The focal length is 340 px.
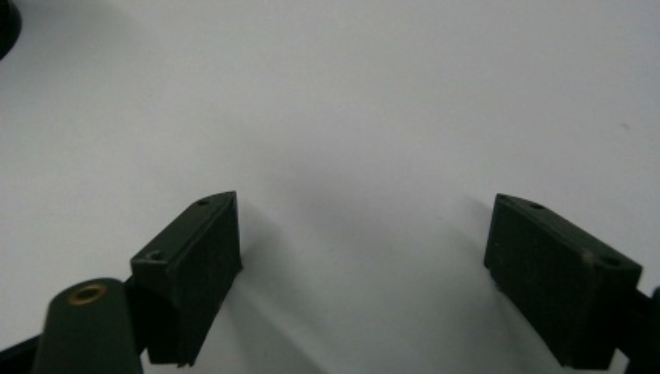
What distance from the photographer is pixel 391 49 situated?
0.487 feet

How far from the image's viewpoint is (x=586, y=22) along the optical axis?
0.519ft

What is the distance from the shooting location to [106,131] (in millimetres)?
126

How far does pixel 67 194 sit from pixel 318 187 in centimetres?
8.5

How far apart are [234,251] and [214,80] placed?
0.259 feet

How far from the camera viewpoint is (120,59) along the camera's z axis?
0.14 m

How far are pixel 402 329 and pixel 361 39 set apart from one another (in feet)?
0.40

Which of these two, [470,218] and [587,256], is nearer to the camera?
[587,256]

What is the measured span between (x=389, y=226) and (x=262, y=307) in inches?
1.80

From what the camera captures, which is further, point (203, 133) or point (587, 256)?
point (203, 133)

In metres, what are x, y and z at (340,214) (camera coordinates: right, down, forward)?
(0.004, 0.008, 0.110)

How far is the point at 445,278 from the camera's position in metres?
0.10

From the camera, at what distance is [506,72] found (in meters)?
0.14

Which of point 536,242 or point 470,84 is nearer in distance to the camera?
point 536,242

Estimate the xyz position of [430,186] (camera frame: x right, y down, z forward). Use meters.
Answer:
(0.035, -0.001, 0.115)

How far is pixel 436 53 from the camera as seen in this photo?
0.483ft

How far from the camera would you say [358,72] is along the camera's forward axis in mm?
141

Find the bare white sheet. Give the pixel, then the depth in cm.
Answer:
(361, 270), 10.1 cm
